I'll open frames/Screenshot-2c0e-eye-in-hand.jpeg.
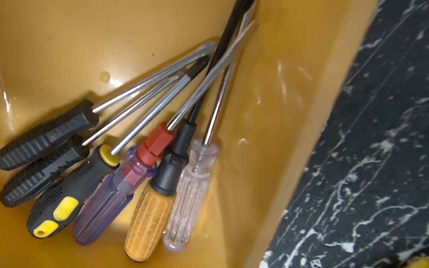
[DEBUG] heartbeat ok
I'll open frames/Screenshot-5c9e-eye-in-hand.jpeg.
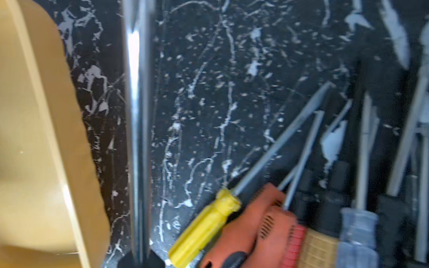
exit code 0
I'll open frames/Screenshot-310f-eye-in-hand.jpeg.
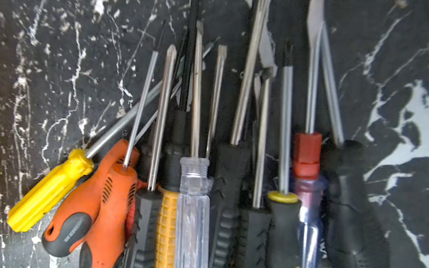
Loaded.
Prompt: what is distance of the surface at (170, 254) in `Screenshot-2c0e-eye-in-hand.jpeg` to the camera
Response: That's 6.5 inches.

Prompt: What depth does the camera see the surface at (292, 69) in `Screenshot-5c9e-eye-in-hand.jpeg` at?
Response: Approximately 7.7 inches.

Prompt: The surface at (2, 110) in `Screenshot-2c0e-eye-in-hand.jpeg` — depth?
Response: Its depth is about 5.2 inches.

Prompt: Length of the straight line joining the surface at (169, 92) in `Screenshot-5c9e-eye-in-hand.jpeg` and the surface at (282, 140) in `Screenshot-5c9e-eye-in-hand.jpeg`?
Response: Best guess: 3.5 inches.

